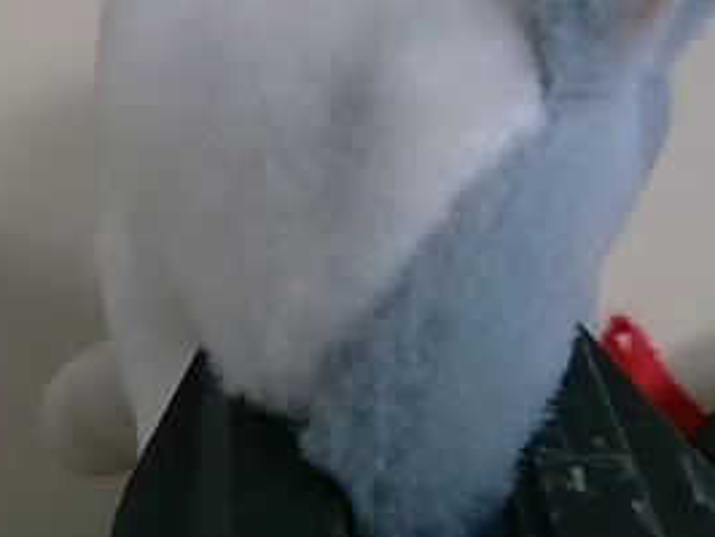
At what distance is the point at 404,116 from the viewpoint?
0.208 ft

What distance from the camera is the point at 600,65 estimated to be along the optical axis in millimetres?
63

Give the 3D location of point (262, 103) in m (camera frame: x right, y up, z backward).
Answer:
(-0.006, 0.011, -0.070)

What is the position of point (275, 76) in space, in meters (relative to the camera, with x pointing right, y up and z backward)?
(-0.006, 0.013, -0.070)

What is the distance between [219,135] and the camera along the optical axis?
0.073 m

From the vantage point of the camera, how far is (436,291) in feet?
0.205

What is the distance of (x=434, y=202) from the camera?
6.2 cm

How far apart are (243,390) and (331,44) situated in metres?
0.023

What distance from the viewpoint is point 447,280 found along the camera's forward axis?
6.3 cm

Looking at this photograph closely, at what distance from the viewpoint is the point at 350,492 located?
64 millimetres

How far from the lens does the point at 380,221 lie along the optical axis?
0.063m

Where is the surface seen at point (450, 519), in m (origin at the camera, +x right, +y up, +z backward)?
(0.005, -0.015, -0.065)

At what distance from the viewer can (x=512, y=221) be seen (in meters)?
0.063

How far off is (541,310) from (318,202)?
15mm
